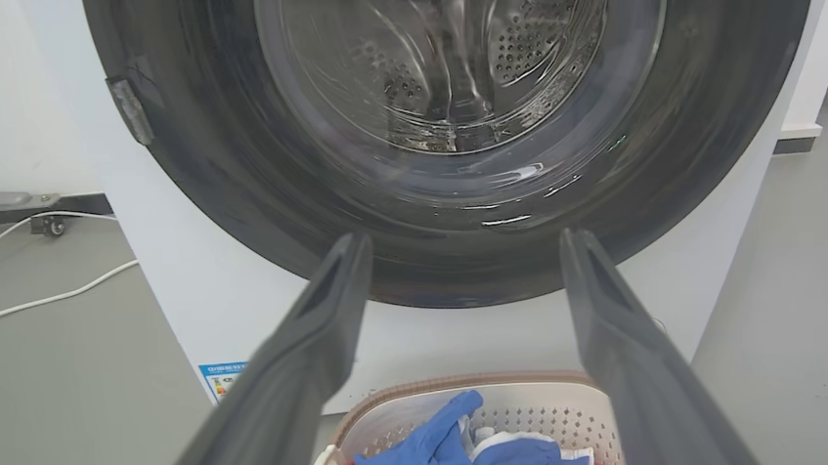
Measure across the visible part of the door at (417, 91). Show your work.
Physical size ~ 47.7 cm
Edges: (111, 91), (775, 91)
Size in pixels = 775 - 111 = 664 px
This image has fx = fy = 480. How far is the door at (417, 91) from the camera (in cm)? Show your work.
Distance from the camera = focal length * physical size / size in pixels = 480 * 47.7 / 664 = 34.5 cm
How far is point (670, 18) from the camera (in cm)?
35.8
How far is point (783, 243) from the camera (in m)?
0.92
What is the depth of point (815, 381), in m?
0.66
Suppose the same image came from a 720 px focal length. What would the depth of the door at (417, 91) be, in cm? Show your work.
Distance from the camera = focal length * physical size / size in pixels = 720 * 47.7 / 664 = 51.7 cm
